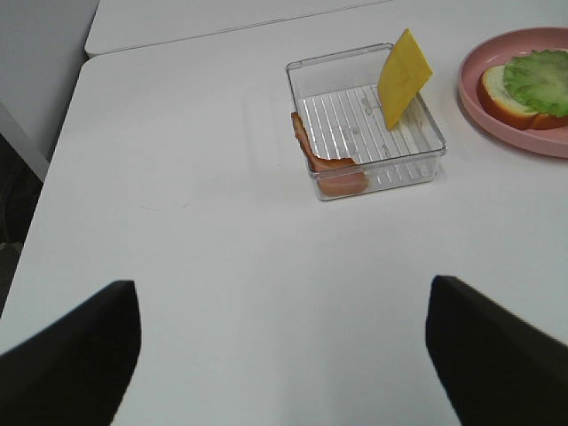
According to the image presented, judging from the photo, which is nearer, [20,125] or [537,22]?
[20,125]

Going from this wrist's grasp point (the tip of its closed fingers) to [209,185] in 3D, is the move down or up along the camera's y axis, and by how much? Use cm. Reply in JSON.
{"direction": "up", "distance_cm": 4.0}

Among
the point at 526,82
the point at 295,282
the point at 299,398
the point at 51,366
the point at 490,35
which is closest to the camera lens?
the point at 51,366

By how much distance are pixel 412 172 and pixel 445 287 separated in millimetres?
344

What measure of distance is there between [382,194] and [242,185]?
0.151 meters

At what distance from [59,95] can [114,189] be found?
0.221 meters

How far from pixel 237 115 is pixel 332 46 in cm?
18.4

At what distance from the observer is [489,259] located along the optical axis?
1.264ft

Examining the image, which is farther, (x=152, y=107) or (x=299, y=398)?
(x=152, y=107)

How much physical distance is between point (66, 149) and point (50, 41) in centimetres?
17.6

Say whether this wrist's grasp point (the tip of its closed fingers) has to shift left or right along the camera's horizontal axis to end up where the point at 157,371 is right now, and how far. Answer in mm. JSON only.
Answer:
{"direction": "left", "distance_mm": 102}

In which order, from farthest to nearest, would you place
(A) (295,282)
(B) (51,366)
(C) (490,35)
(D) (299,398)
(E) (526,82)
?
1. (C) (490,35)
2. (E) (526,82)
3. (A) (295,282)
4. (D) (299,398)
5. (B) (51,366)

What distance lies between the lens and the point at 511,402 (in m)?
0.083

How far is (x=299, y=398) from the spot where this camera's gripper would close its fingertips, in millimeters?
245

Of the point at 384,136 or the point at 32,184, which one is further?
the point at 32,184

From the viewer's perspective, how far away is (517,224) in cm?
40.4

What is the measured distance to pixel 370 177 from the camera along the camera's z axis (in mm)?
434

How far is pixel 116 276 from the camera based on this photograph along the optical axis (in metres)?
0.427

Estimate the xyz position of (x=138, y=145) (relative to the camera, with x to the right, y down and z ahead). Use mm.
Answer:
(-178, -59, 544)

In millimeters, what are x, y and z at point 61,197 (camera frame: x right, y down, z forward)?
(-253, 5, 506)

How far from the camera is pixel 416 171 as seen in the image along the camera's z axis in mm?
438

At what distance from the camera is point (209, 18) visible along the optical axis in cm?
72.5

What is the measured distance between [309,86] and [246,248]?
23.7 cm

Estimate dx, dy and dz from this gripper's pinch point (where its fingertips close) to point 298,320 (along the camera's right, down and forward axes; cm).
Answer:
(1.4, 7.6, 25.1)

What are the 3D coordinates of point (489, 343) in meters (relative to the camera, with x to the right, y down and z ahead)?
(0.042, 0.031, 0.090)

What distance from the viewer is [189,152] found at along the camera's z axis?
0.526 metres

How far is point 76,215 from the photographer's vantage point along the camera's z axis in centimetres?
48.5
